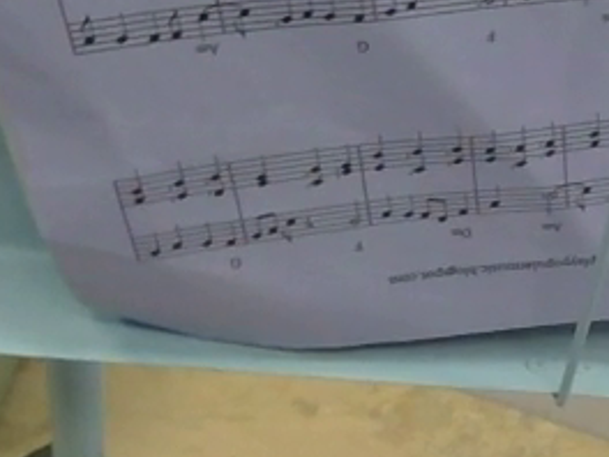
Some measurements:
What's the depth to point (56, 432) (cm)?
41.1 cm
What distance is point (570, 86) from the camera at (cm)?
22.7 cm
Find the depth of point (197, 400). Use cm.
84.2 cm
